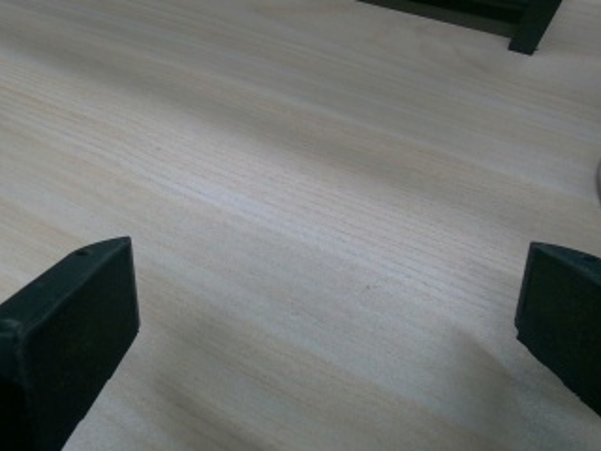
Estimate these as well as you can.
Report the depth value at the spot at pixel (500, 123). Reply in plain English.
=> About 15.0 cm from the camera.
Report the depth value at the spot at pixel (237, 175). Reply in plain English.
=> About 13.6 cm from the camera.
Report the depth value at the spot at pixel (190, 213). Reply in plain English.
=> About 12.7 cm from the camera.
